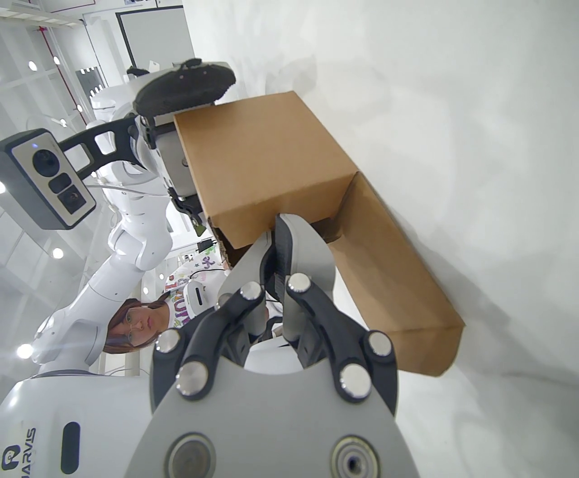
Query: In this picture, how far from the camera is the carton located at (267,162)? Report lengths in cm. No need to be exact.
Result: 11 centimeters
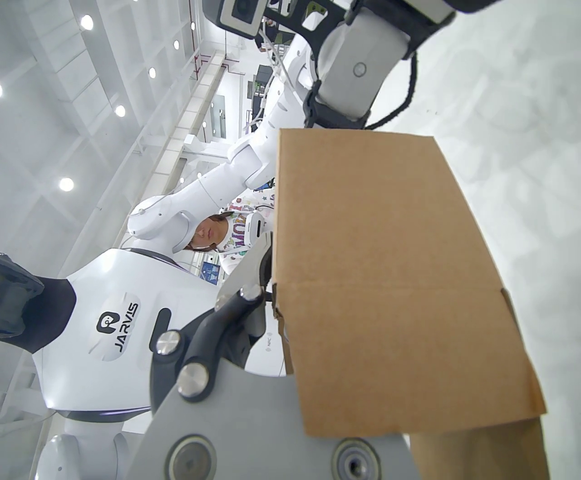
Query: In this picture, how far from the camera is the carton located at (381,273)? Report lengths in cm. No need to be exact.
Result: 7 centimeters
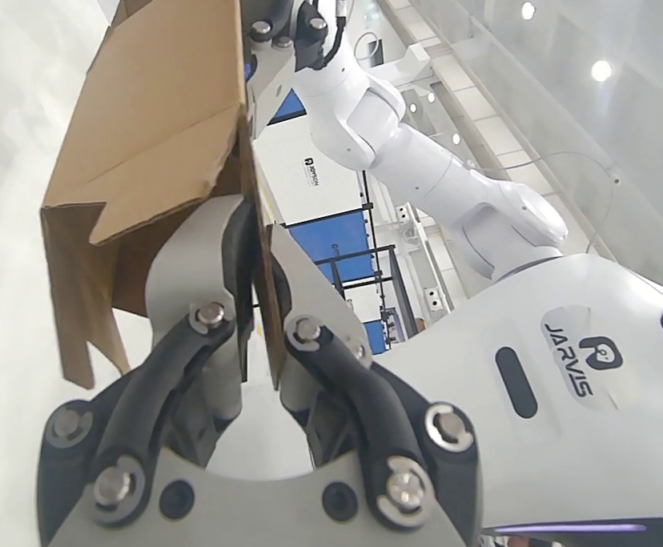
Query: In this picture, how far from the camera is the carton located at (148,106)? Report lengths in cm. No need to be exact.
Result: 12 centimeters
